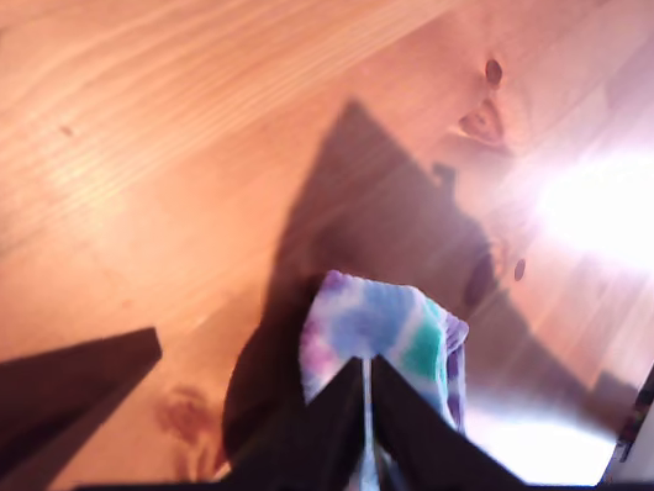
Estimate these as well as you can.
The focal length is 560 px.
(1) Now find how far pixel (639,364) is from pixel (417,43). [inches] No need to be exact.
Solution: 15
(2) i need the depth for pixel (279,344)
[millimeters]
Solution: 198
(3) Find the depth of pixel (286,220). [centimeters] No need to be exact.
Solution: 20
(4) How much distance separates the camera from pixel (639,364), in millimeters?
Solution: 473
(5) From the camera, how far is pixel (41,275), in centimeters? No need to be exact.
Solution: 14
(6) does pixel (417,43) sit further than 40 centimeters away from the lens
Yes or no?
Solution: no
